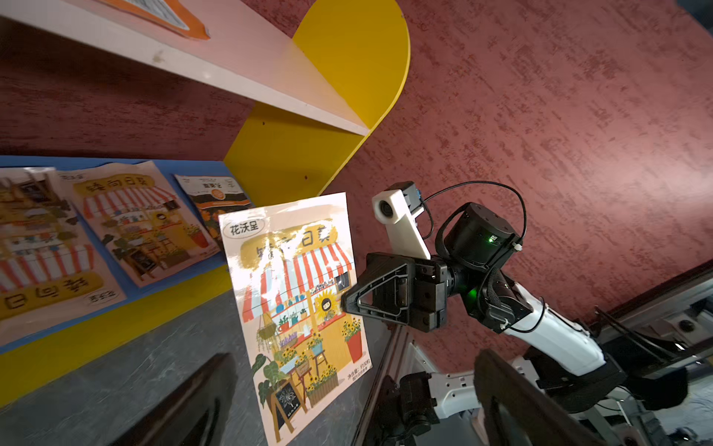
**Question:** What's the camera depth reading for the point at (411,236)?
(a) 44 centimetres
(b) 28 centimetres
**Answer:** b

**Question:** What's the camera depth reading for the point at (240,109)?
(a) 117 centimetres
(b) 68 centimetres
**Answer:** b

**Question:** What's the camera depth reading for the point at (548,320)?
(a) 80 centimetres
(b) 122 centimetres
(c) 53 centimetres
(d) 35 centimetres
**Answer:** d

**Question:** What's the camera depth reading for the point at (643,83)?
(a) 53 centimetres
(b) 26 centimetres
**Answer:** a

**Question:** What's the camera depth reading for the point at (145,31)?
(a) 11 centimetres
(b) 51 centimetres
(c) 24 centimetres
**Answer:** a

